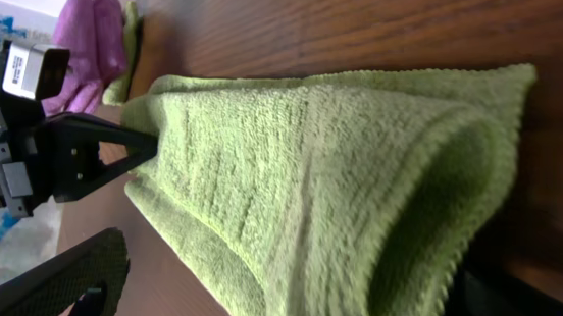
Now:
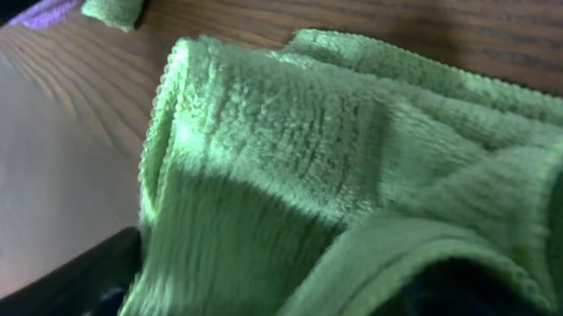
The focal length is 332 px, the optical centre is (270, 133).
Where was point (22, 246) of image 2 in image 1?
hidden
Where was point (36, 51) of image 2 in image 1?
hidden
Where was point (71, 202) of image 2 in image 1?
[104, 209]
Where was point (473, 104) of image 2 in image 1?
[184, 80]
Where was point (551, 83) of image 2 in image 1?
[199, 64]
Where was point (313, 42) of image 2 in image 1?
[159, 78]
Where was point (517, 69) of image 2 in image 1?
[194, 63]
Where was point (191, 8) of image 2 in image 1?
[139, 83]
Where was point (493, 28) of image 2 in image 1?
[191, 51]
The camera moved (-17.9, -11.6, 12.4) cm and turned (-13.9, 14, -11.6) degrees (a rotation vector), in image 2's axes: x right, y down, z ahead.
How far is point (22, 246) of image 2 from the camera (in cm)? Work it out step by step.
In image 1: hidden, so can't triangulate
Estimated depth ≈ 33.0 cm
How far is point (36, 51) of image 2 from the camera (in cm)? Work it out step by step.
In image 1: hidden, so can't triangulate
Estimated depth ≈ 37.7 cm
